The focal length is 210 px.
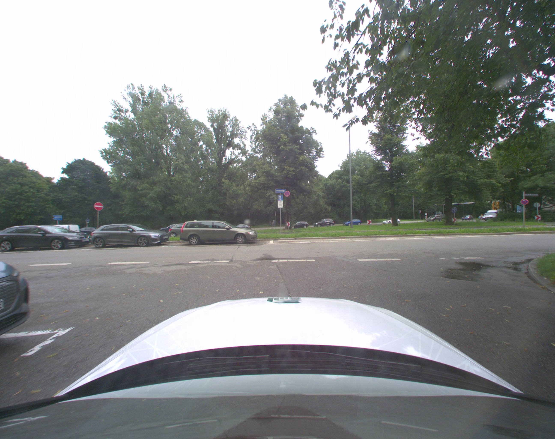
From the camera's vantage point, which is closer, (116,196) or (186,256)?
(186,256)

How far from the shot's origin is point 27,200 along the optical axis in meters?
39.9

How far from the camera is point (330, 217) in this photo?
2211 inches

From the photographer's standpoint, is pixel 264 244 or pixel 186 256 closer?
pixel 186 256

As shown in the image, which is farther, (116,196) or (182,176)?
(116,196)

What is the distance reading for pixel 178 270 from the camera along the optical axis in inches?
251

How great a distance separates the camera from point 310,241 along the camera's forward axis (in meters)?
13.6

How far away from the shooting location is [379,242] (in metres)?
12.5

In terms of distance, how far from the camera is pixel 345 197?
57432 millimetres

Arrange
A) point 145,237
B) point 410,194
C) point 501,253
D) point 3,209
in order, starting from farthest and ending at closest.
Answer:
point 3,209, point 410,194, point 145,237, point 501,253

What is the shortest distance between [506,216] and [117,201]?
2922 inches

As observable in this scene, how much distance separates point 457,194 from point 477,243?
22354 millimetres

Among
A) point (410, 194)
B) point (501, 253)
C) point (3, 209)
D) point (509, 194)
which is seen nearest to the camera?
point (501, 253)

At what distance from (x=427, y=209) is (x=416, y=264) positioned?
84.5 metres

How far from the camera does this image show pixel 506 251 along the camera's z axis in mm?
8832

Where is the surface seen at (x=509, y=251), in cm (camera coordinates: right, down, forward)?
(965, 139, 879)

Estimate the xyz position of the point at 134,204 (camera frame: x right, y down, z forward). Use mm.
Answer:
(-30320, -2763, 42892)

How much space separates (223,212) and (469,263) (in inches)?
1879

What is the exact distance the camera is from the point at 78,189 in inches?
1591

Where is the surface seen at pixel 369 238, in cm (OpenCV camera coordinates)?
(628, 142, 1485)

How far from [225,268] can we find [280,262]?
1879 mm

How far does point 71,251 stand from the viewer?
40.0ft

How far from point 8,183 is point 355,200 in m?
71.3
